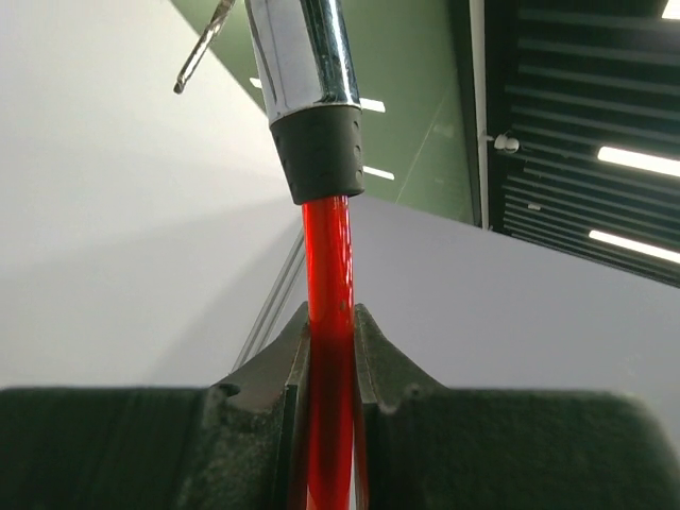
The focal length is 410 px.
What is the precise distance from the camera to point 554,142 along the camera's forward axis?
86.46 inches

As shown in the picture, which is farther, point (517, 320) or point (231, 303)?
point (231, 303)

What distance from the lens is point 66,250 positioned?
483mm

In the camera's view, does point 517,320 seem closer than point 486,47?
Yes

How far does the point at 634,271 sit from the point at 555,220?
763 mm

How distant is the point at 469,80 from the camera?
73.52 inches

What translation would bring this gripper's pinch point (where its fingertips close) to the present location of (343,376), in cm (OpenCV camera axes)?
(0.4, 1.1, -4.3)

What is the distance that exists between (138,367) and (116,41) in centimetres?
44.9

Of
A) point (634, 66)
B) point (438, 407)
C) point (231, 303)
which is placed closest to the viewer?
point (438, 407)

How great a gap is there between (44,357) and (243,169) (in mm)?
404

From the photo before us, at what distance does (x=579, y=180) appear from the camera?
237.8 cm

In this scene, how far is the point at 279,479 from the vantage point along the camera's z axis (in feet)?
0.207

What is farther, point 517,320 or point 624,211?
point 624,211

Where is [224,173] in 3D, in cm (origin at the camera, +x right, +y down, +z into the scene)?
(-19.5, -14.4, 68.4)

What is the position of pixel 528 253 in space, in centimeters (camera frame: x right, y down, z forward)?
(34.6, -1.3, 76.6)

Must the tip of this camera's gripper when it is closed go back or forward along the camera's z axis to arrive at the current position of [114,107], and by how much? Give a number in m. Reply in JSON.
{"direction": "forward", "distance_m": 0.337}

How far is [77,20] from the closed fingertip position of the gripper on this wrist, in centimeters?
47.2

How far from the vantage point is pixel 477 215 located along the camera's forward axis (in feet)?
9.911

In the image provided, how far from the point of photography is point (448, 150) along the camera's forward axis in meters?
2.215

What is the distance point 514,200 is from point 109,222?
2780mm

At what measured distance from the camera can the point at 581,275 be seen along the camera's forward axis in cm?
72.5

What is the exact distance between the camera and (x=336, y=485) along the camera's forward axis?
10.6 cm

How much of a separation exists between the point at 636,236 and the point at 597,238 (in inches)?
9.54

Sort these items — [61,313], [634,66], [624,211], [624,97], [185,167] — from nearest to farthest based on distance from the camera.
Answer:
1. [61,313]
2. [185,167]
3. [634,66]
4. [624,97]
5. [624,211]

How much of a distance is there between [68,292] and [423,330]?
0.571m

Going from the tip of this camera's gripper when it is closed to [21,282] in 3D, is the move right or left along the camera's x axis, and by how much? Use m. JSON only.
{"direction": "left", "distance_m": 0.349}

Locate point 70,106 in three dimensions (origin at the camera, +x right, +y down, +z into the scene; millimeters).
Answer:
(-294, -167, 442)
